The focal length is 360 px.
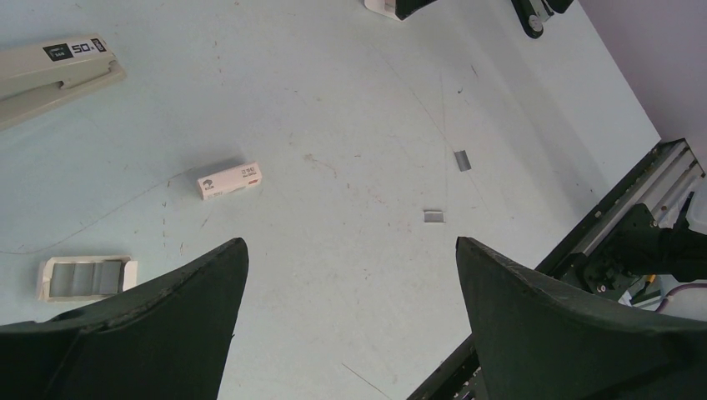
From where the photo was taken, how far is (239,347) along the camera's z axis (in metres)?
0.32

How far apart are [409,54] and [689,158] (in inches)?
23.10

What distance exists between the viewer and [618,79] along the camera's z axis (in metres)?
0.63

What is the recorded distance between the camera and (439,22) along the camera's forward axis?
49.6cm

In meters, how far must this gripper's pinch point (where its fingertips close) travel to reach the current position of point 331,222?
0.23

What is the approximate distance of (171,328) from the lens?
87 millimetres

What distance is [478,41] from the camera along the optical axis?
517 mm

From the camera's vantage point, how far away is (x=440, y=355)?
0.39 meters

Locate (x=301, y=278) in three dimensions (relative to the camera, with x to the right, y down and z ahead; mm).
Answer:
(-53, 76, 353)

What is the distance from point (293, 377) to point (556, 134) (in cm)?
49.3

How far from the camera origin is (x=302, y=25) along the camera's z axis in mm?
413

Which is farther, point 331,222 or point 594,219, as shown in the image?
point 594,219

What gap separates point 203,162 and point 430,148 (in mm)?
261

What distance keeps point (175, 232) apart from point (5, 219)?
0.12 meters

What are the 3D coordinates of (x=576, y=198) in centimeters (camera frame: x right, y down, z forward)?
(32.7, -0.4, 52.6)

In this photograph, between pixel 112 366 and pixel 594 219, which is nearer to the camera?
pixel 112 366

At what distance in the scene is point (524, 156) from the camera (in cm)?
50.3

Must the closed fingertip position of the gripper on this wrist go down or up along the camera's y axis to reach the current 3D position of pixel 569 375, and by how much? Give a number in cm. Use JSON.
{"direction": "down", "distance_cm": 1.7}

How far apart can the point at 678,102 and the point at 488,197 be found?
481mm

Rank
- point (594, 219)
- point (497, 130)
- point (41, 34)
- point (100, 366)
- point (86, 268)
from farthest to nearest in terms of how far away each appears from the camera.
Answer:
point (594, 219), point (497, 130), point (41, 34), point (86, 268), point (100, 366)

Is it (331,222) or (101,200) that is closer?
(101,200)

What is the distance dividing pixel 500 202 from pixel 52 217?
0.47 meters

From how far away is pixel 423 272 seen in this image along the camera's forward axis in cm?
40.5

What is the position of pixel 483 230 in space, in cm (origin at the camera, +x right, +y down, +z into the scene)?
(16.0, 3.6, 44.9)

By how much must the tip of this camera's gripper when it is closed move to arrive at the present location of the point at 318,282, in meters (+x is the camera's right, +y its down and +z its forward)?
(-0.036, 0.063, 0.209)

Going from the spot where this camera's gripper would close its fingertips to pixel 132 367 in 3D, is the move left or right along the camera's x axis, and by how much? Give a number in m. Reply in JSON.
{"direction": "left", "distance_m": 0.044}

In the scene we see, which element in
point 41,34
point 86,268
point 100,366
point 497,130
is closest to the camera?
point 100,366
